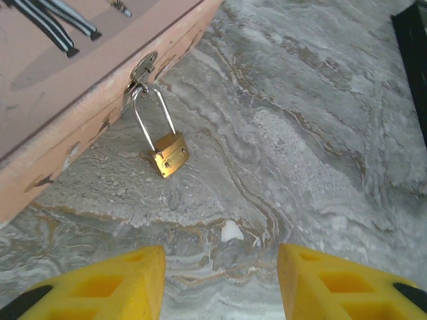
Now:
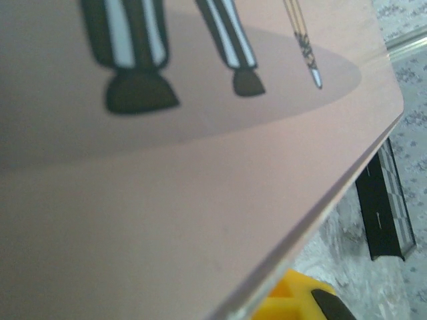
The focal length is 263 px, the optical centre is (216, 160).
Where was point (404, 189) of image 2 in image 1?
out of view
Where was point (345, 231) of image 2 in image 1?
[395, 184]
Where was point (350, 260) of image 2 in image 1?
[401, 212]
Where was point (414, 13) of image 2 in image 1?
out of view
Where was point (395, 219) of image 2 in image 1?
out of view
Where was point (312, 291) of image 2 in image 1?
on the gripper
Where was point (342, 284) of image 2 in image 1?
[382, 229]
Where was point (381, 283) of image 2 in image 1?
out of view
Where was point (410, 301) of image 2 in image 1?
out of view
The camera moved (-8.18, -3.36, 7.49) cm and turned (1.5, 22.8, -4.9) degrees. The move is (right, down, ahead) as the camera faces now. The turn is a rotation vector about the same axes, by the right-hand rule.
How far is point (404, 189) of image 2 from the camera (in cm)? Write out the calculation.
Match in image 1: out of view, so can't triangulate
Depth by eye ≈ 62.9 cm
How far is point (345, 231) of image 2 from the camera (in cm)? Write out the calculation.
Match in image 1: (395, 184)
Lens distortion: small
Corrected for the turn = (395, 184) rotated by (-1.5, -22.8, 4.9) degrees = (267, 196)
Disparity in x = 267 - 345 = -78 px
Pixels from centre = 267 - 216 = 51 px
Depth = (focal length × move right - pixels from centre × move ahead) / disparity = (263 × (-8.18) - 51 × 7.49) / (-78) = (-2151.34 - 381.99) / (-78) = -2533.33 / (-78) = 32.5 cm
